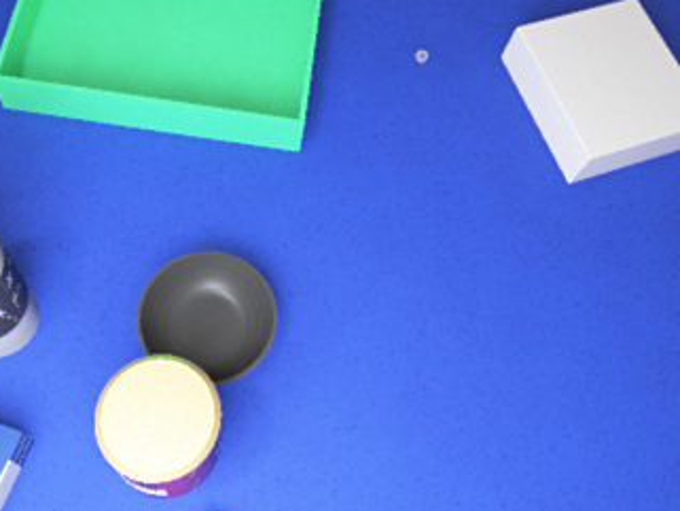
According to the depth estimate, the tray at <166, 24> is 28 inches from the camera.
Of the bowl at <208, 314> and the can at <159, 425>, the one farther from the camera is the bowl.
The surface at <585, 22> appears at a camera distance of 28 inches.
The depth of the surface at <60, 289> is 24 inches.
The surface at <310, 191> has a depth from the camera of 27 inches.
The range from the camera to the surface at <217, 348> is 24 inches.
